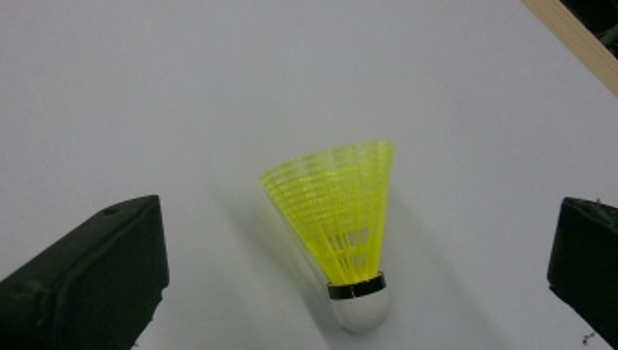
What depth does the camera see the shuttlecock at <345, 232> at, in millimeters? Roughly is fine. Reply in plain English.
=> I'd estimate 165 millimetres.
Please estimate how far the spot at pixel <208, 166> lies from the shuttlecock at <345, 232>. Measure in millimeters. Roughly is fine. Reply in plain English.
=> 85 millimetres
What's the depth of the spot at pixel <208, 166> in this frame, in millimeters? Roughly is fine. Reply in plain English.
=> The spot at pixel <208, 166> sits about 208 millimetres away.
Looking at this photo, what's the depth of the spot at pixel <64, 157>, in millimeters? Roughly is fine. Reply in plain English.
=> The depth is 193 millimetres.
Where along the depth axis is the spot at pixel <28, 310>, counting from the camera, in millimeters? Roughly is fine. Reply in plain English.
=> Around 53 millimetres.
